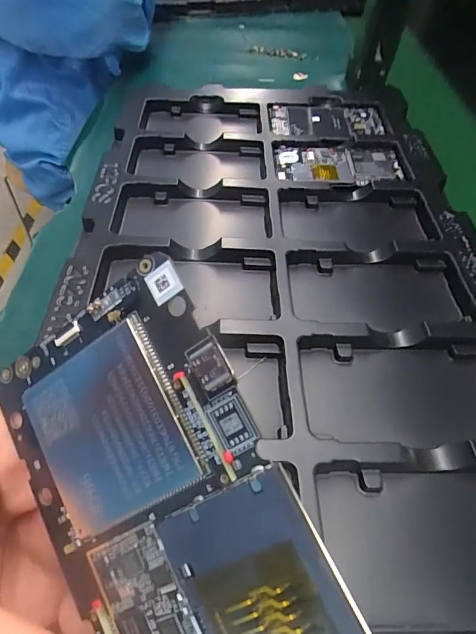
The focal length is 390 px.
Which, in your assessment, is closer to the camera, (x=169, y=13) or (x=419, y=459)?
(x=419, y=459)

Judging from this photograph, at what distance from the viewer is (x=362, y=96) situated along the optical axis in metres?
0.478

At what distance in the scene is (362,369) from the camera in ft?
0.914

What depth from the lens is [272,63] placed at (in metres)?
0.612

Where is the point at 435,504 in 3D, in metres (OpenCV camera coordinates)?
(0.111, 0.105, 0.219)

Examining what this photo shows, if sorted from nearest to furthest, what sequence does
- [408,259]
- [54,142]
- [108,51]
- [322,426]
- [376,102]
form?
1. [322,426]
2. [408,259]
3. [376,102]
4. [108,51]
5. [54,142]

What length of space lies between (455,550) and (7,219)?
1540 mm

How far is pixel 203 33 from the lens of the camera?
683 millimetres

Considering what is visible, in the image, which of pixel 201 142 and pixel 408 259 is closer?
pixel 408 259

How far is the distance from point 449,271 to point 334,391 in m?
0.143

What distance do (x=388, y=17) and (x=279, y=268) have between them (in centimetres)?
37.4

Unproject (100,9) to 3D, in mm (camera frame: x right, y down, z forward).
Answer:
(-168, -376, 478)

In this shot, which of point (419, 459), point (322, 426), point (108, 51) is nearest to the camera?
point (419, 459)

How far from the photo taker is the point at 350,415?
279 millimetres

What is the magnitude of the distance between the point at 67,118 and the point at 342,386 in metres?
0.642

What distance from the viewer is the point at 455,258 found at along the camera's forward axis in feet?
1.037

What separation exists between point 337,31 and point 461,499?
33.02 inches

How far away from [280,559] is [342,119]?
0.481 meters

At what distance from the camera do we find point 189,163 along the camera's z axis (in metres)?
0.422

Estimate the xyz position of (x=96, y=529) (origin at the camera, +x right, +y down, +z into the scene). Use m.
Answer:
(-0.035, 0.053, 0.098)

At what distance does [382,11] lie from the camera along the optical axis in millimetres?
453

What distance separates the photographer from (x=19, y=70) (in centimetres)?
59.7

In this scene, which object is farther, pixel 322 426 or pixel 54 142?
pixel 54 142
